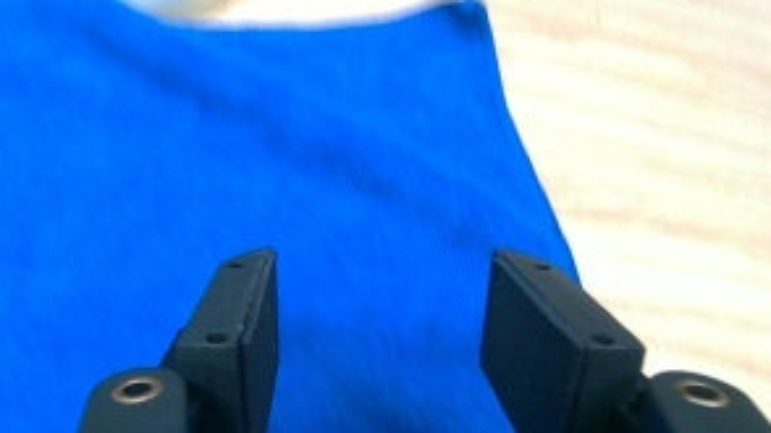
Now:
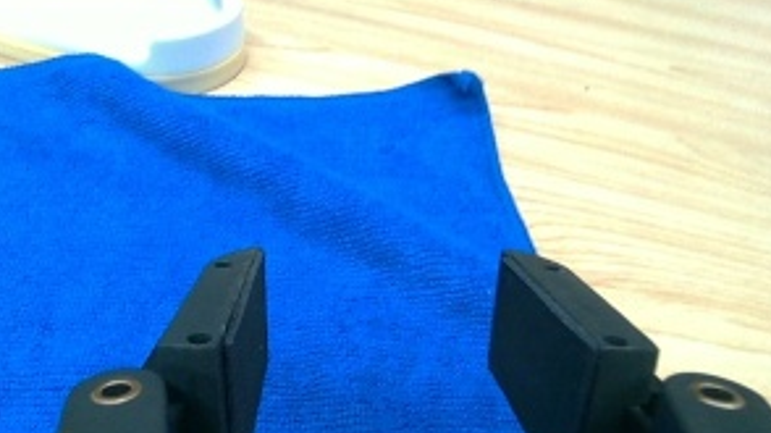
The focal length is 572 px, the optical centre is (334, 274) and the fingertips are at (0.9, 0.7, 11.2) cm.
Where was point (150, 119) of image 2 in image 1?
[135, 51]
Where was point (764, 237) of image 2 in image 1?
out of view
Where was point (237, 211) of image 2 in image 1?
[230, 147]
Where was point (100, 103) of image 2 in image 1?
[82, 35]
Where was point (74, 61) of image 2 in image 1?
out of view
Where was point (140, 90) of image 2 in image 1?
[123, 21]
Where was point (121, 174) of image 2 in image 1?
[105, 109]
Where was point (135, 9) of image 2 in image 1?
out of view
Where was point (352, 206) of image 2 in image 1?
[351, 141]
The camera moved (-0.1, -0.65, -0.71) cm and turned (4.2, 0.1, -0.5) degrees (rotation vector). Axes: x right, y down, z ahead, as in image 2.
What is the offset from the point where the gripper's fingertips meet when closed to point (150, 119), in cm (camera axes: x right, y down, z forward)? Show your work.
Match in image 1: (135, 51)
Lens distortion: small
Without the rotation = (135, 51) rotated by (-4.2, -0.1, 0.5) degrees = (141, 96)
Shift in y = 96 - 119 = -23 px
Pixels from centre = 96 - 274 = -178 px
Depth = (focal length · move down - pixels from centre · move ahead) / shift = (572 · (-0.65) - (-178) · (-0.71)) / (-23) = (-371.8 - 126.38) / (-23) = -498.18 / (-23) = 21.7 cm
Right of the camera = (x - centre x) · depth / focal length = (150 - 334) · 21.7 / 572 = -7.0 cm
Down from the camera = (y - centre y) · depth / focal length = (119 - 274) · 21.7 / 572 = -5.9 cm
Offset = (right, down, depth) - fingertips = (-7.0, -5.9, 21.7) - (0.9, 0.7, 11.2) = (-7.9, -6.6, 10.5) cm
Between the fingers? no
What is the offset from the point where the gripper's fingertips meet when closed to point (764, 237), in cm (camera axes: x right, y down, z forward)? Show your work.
Match in image 1: out of view, so can't triangulate
Estimated depth ≈ 19.9 cm
Right of the camera = (x - centre x) · depth / focal length = (764 - 334) · 19.9 / 572 = 15.0 cm
Down from the camera = (y - centre y) · depth / focal length = (237 - 274) · 19.9 / 572 = -1.3 cm
Offset = (right, down, depth) - fingertips = (15.0, -1.3, 19.9) - (0.9, 0.7, 11.2) = (14.1, -2.0, 8.7) cm
Between the fingers? no
